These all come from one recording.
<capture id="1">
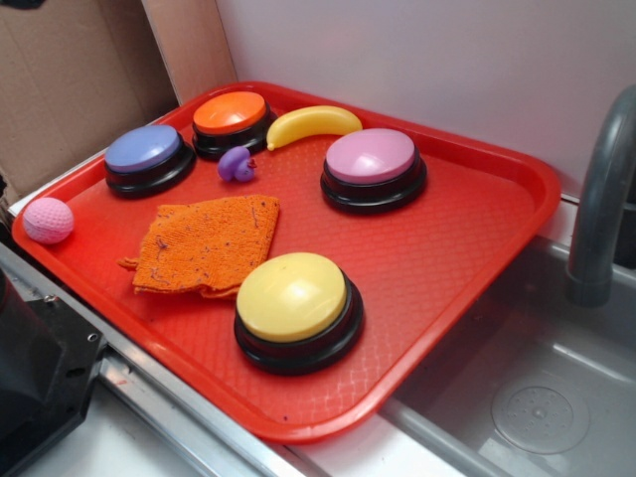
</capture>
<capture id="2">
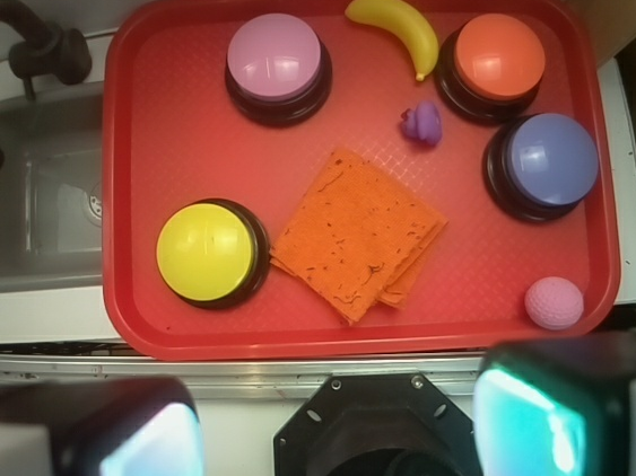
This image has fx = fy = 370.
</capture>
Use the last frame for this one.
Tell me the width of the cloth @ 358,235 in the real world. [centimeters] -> 10.9 cm
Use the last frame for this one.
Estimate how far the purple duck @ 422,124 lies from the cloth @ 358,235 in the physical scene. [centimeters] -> 10.3 cm
